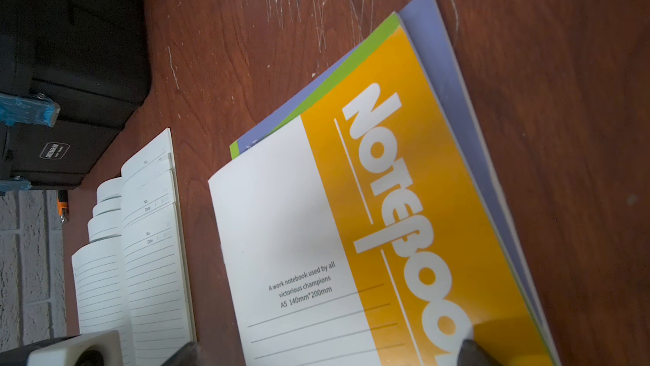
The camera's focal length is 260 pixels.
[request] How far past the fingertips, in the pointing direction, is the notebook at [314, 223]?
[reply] Approximately 6.1 centimetres.
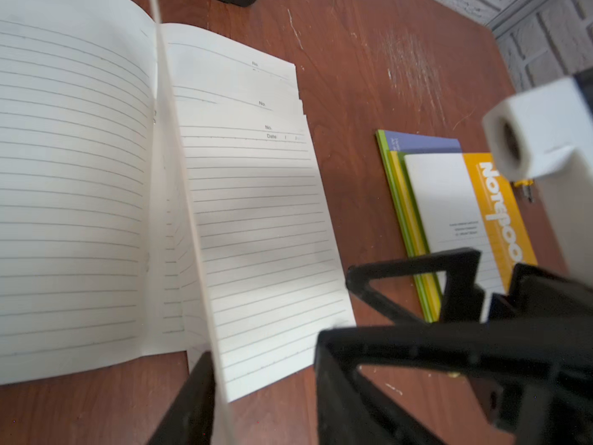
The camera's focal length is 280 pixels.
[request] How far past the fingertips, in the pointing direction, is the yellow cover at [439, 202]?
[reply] Approximately 20.8 centimetres.
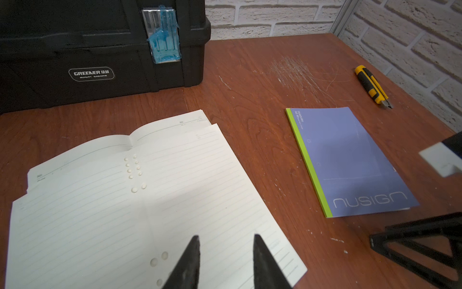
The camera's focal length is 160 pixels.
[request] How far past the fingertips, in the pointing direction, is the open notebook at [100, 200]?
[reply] Approximately 10.2 centimetres.
